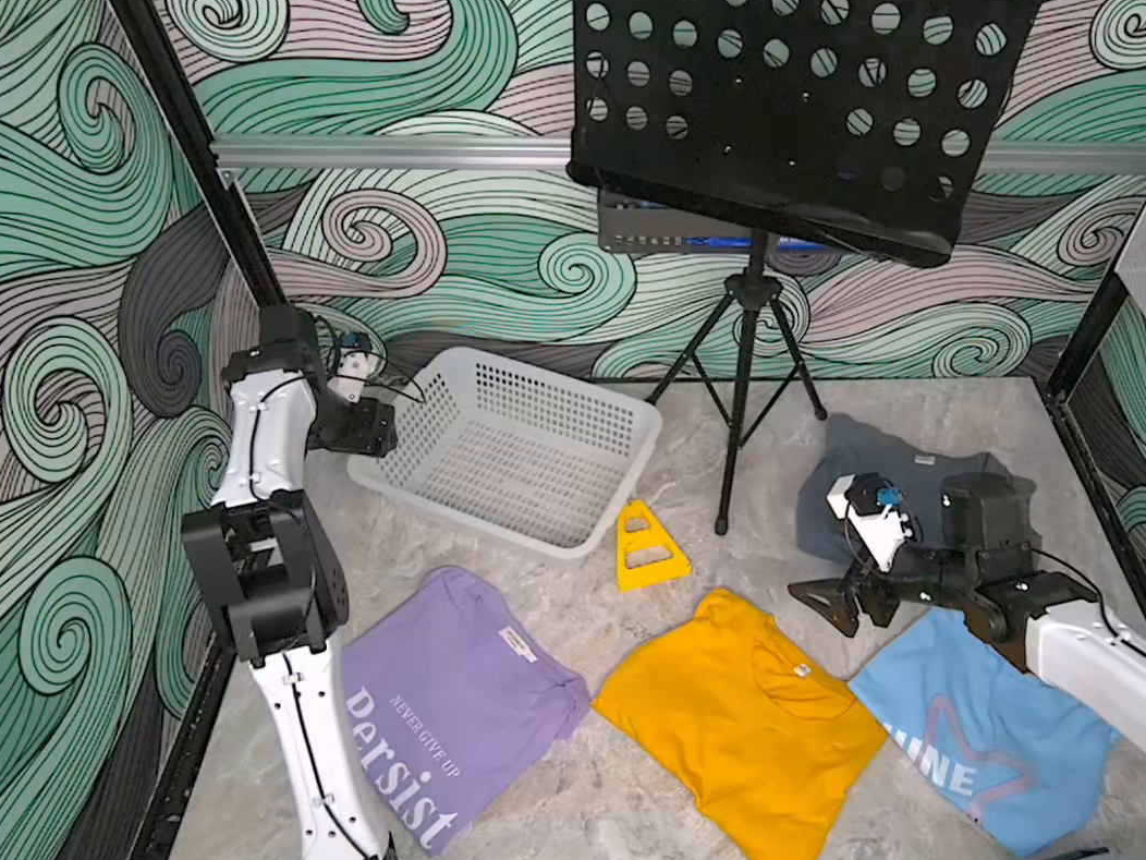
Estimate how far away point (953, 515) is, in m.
0.70
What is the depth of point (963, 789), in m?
0.83
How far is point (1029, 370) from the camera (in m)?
1.27
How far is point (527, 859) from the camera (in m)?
0.80
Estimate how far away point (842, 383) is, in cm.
126.5
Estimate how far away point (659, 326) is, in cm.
120.9
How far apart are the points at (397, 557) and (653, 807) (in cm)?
45.8
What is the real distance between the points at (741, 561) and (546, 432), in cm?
33.9
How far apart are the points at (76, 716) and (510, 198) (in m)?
0.74
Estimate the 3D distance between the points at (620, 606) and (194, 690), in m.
0.53
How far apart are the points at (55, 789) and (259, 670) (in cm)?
31.0
